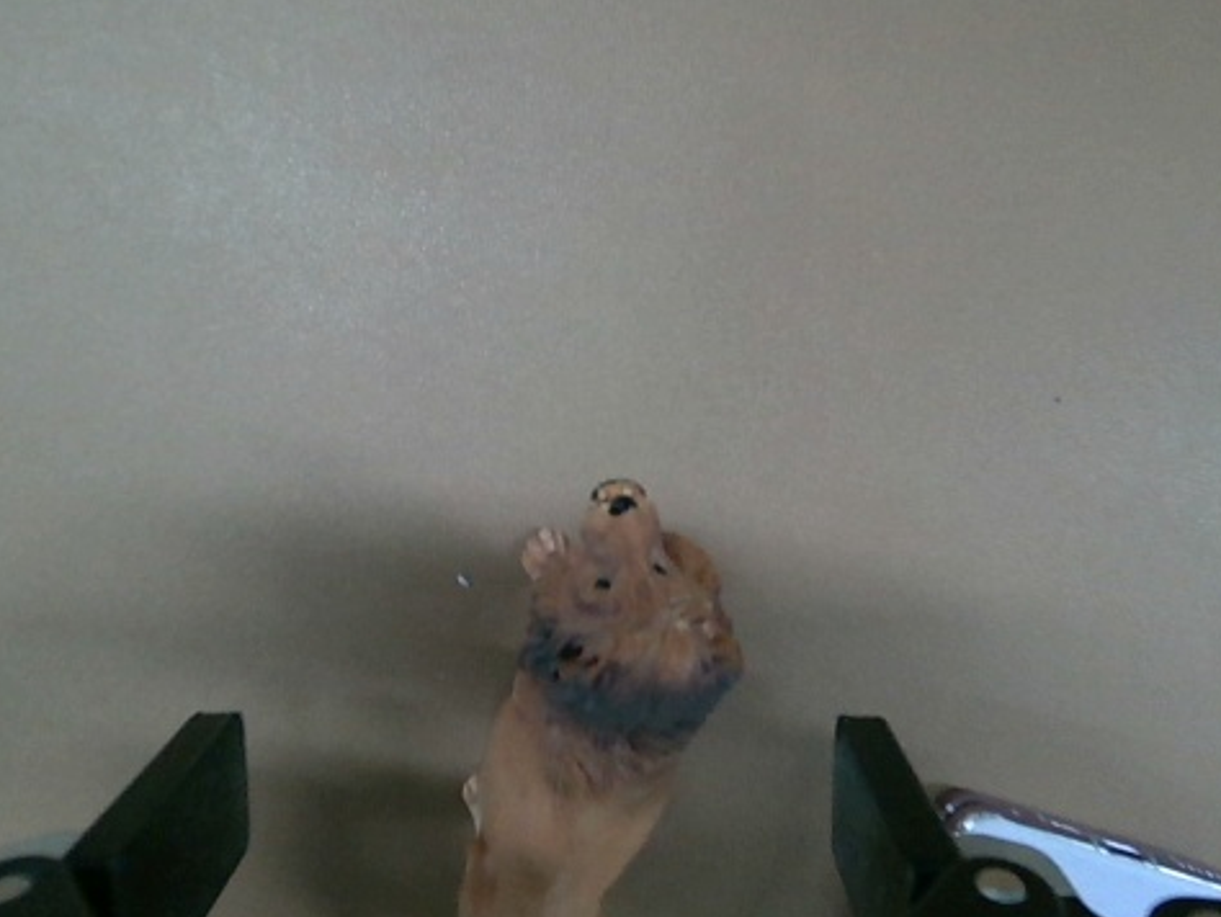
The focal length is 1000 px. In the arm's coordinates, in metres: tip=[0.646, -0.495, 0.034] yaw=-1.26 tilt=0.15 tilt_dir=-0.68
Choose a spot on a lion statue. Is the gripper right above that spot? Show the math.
Lion statue: at (593, 727)
Where the gripper would land: (541, 727)
Gap right in the picture: about 0.009 m
Gap up in the picture: about 0.001 m
Picture right, in the arm's axes = (cos(yaw), sin(yaw)) = (cos(-1.26), sin(-1.26)) = (0.306, -0.952)
Picture up, in the arm's axes = (-sin(yaw), cos(yaw)) = (0.952, 0.306)
Move = gap right * picture right + gap up * picture up = 0.009 * (0.306, -0.952) + 0.001 * (0.952, 0.306) = (0.004, -0.008) m
Target = tip + move = (0.646, -0.495) + (0.004, -0.008) = (0.650, -0.503) m
Distance to move = sqrt(0.004^2 + (-0.008)^2) = 0.009 m
Lined up (within 0.02 m)? 0.009 < 0.02, so yes
